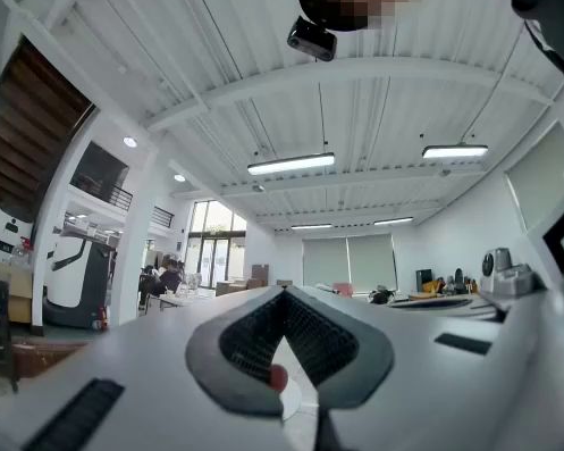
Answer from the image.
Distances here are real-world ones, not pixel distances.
The spot at (275, 184) lies at a distance from the spot at (144, 201) of about 2.07 metres.
As for the spot at (144, 201) and the spot at (233, 147), the farther away is the spot at (233, 147).
In this image, the depth of the spot at (339, 59) is roughly 1.01 metres.
The spot at (322, 182) lies at a distance from the spot at (339, 59) of about 1.92 metres.
From the lens, the spot at (322, 182) is about 2.81 metres away.
